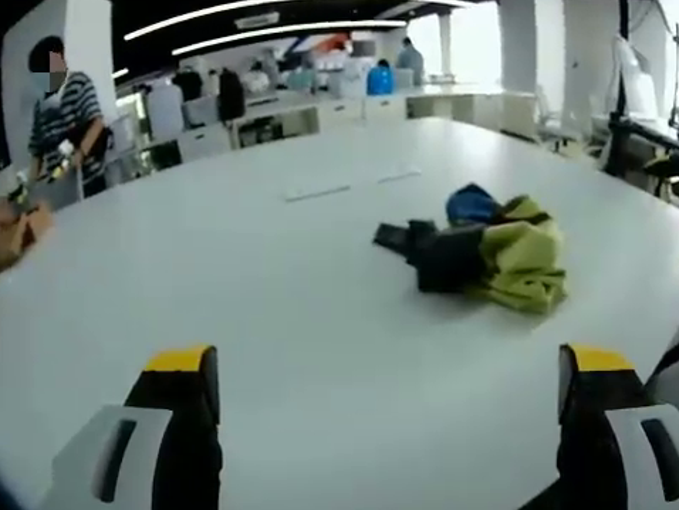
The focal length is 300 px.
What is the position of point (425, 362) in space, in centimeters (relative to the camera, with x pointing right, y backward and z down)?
(7.6, -25.7, 10.1)

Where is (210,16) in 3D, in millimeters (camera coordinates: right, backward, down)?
(-2394, -3545, -3848)

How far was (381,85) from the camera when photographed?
2.300 metres

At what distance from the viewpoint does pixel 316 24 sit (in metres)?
4.739

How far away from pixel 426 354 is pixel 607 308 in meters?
0.218

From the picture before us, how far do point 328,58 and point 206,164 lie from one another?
5441 mm

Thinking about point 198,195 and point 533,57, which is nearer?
point 198,195

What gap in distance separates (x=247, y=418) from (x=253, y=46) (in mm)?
6496

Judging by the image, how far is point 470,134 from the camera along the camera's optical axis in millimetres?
869

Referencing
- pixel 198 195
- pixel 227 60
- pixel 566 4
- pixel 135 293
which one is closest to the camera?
pixel 135 293

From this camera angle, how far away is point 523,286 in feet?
0.843

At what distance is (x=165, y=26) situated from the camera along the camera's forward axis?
3.253 meters

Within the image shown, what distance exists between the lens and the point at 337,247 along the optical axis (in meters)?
0.427

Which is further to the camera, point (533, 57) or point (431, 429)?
point (533, 57)

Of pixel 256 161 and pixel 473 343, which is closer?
pixel 473 343

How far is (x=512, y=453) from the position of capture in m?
0.162

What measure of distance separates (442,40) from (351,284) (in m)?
5.954

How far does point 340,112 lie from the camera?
224.0 cm

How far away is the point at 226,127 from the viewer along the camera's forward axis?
211.9cm

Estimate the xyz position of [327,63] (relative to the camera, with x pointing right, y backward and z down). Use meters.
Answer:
(-0.365, -5.105, -3.753)

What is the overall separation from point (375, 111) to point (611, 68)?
3468 mm

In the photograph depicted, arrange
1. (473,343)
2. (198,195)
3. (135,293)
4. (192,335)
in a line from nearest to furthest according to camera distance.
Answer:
(473,343)
(192,335)
(135,293)
(198,195)

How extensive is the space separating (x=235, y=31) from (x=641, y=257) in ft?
21.294
